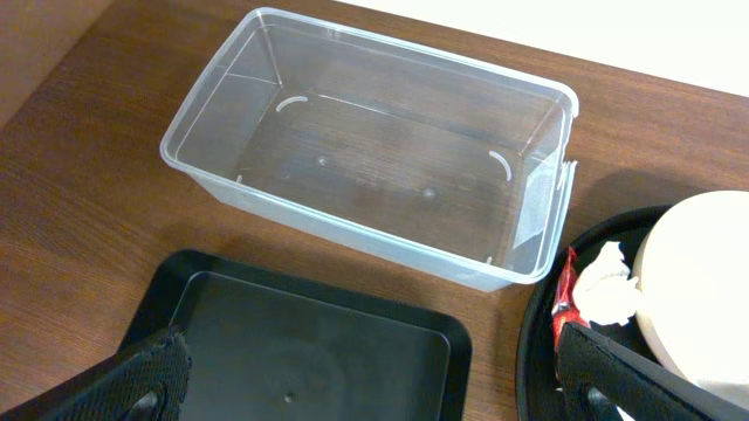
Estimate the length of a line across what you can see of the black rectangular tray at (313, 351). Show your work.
Real size ~ 27.6 cm
Edges: (132, 320), (463, 405)
Apparent size = sqrt((463 - 132)**2 + (405 - 320)**2) = 342 px
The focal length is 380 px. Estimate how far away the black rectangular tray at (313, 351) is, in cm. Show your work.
Distance from the camera = focal length * real size / apparent size = 380 * 27.6 / 342 = 30.7 cm
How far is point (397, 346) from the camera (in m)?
0.332
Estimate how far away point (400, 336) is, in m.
0.335
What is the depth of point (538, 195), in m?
0.331
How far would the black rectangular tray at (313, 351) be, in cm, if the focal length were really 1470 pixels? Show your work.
Distance from the camera = focal length * real size / apparent size = 1470 * 27.6 / 342 = 118.6 cm
